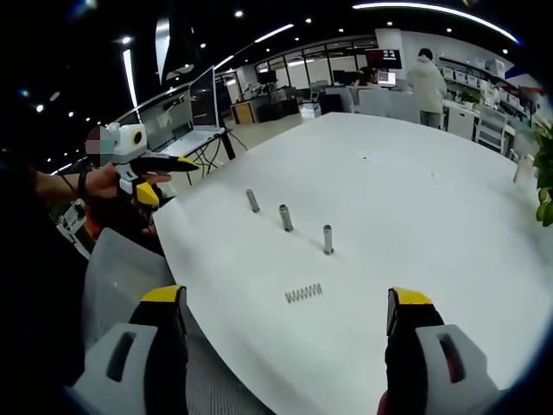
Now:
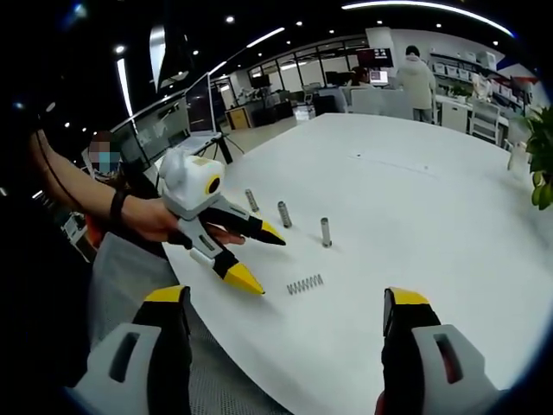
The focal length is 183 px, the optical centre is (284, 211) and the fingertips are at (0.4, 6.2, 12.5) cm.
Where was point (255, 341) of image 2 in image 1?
[252, 346]
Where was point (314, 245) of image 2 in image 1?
[315, 251]
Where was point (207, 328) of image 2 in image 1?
[203, 331]
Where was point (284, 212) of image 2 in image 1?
[286, 216]
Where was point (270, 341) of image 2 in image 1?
[267, 350]
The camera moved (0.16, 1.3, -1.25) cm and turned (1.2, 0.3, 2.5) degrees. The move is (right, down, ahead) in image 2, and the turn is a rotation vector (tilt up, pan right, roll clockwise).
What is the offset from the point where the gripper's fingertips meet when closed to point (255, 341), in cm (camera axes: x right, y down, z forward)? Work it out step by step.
Same point in image 1: (252, 346)
Lens distortion: too large to triangulate
Depth ≈ 20.2 cm
Right of the camera ≈ -3.9 cm
Down from the camera ≈ 17.8 cm
Offset = (right, down, depth) − fingertips = (-3.9, 17.8, 20.2) − (0.4, 6.2, 12.5) = (-4.3, 11.6, 7.7) cm
Between the fingers? no
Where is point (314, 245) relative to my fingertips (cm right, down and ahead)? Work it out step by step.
Same point in image 1: (315, 251)
Lens distortion: small
With the camera's turn undone = (315, 251) rotated by (-1.2, -0.3, -2.5) degrees = (316, 254)
Shift in y = 254 − 245 = 9 px, too small to triangulate
Depth ≈ 31.2 cm
Right of the camera = (x − centre x) × depth / focal length = (314 − 284) × 31.2 / 183 = 5.1 cm
Down from the camera = (y − centre y) × depth / focal length = (245 − 211) × 31.2 / 183 = 5.8 cm
Offset = (right, down, depth) − fingertips = (5.1, 5.8, 31.2) − (0.4, 6.2, 12.5) = (4.7, -0.4, 18.7) cm
Between the fingers? no
